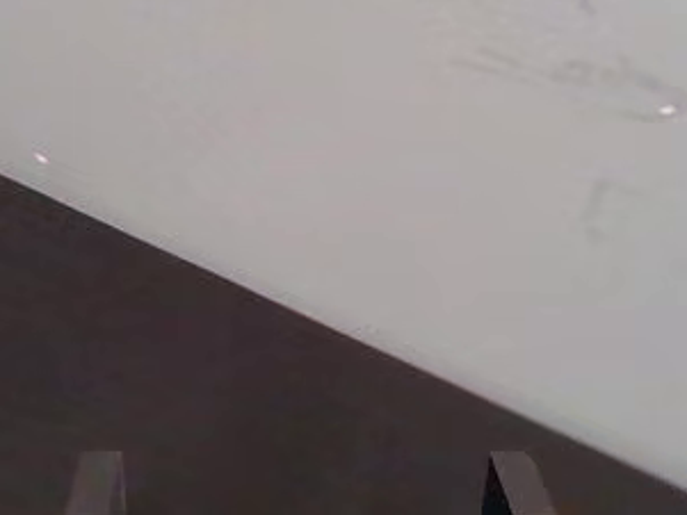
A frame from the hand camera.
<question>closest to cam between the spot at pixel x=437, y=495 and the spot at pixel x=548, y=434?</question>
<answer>spot at pixel x=437, y=495</answer>
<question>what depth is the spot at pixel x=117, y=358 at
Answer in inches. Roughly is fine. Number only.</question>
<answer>15</answer>
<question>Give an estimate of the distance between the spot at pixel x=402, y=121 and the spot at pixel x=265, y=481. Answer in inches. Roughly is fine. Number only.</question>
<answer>7</answer>
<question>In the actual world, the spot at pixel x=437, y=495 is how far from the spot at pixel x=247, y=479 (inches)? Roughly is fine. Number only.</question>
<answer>3</answer>
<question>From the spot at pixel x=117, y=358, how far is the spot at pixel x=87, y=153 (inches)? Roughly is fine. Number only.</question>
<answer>5</answer>
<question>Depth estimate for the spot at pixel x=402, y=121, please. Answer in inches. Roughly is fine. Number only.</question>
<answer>16</answer>
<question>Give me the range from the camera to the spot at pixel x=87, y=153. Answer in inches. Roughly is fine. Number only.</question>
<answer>18</answer>
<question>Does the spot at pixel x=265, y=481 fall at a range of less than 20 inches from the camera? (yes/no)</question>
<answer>yes</answer>
